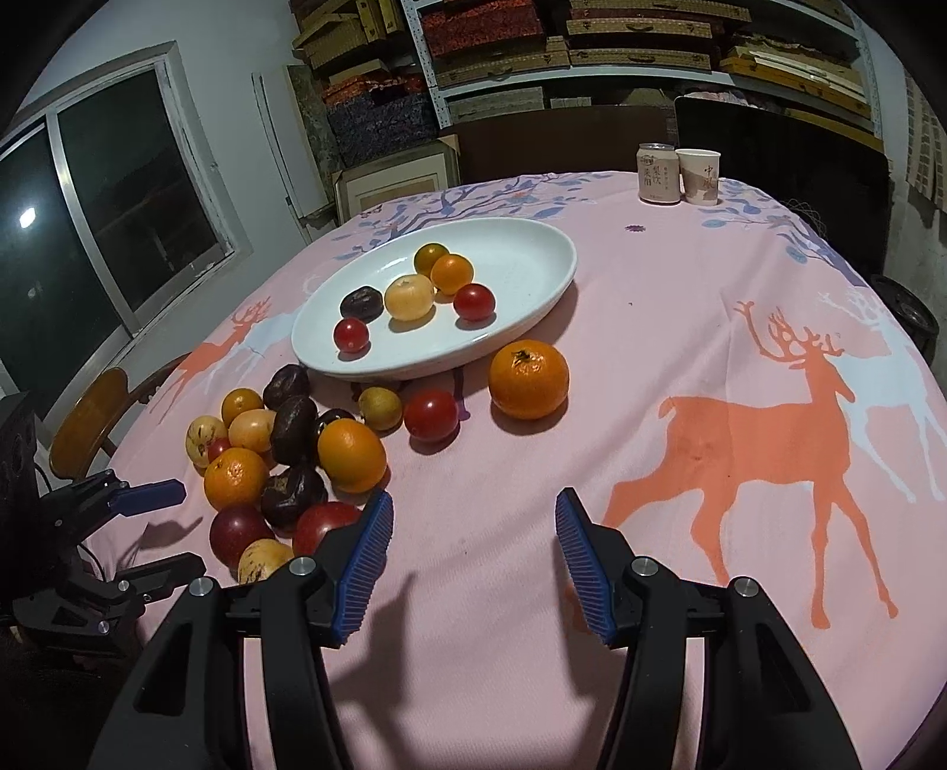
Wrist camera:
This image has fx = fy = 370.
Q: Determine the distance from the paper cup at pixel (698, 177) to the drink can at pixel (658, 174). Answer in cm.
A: Around 6.6 centimeters.
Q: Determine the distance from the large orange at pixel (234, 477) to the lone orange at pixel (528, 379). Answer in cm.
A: Around 17.8 centimeters.
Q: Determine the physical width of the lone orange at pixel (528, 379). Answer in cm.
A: Around 4.3 centimeters.
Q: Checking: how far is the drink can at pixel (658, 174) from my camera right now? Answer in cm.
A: Around 39.6 centimeters.
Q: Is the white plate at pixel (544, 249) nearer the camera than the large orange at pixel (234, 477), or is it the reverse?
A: The large orange.
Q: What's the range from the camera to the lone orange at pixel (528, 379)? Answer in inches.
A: Around 7.2 inches.
